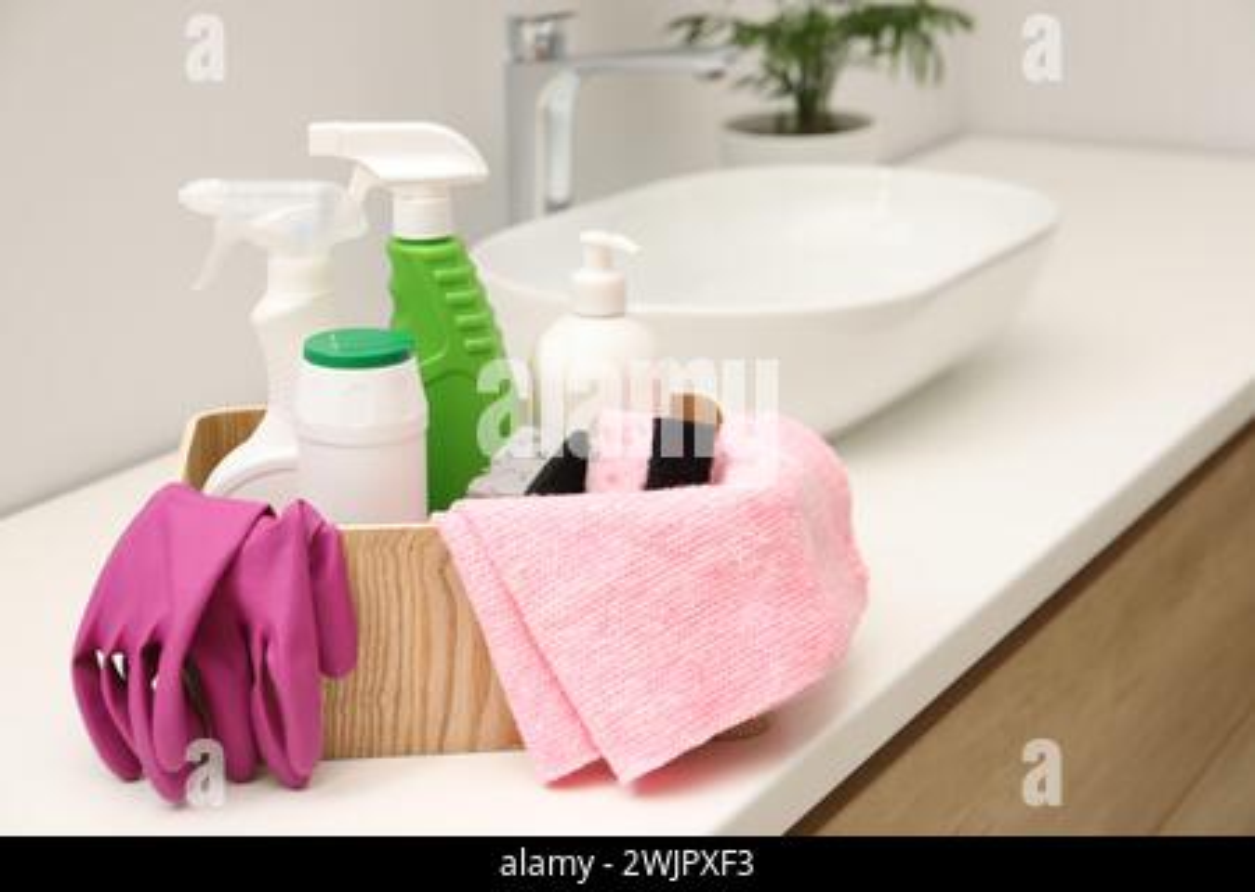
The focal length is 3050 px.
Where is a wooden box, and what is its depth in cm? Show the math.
Pixel: (394, 634)
Opposite edges: (227, 411), (481, 751)
Size in the image = sqrt((481 - 227)**2 + (751 - 411)**2) = 424 px
Actual size ~ 19.9 cm
Depth = focal length * actual size / size in the image = 3050 * 19.9 / 424 = 143.1 cm
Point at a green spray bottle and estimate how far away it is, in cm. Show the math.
Pixel: (436, 288)
Opposite edges: (394, 124), (478, 475)
Size in the image = sqrt((478 - 394)**2 + (475 - 124)**2) = 361 px
Actual size ~ 18.2 cm
Depth = focal length * actual size / size in the image = 3050 * 18.2 / 361 = 153.8 cm
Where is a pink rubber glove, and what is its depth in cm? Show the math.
Pixel: (151, 625)
Opposite edges: (112, 770), (191, 489)
Size in the image = sqrt((191 - 112)**2 + (770 - 489)**2) = 292 px
Actual size ~ 13.2 cm
Depth = focal length * actual size / size in the image = 3050 * 13.2 / 292 = 137.9 cm
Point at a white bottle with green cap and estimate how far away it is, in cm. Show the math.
Pixel: (361, 427)
Opposite edges: (352, 330), (369, 522)
Size in the image = sqrt((369 - 352)**2 + (522 - 330)**2) = 193 px
Actual size ~ 9.1 cm
Depth = focal length * actual size / size in the image = 3050 * 9.1 / 193 = 143.8 cm
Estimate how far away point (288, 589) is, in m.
1.37
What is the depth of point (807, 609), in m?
1.43
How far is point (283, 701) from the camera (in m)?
1.38
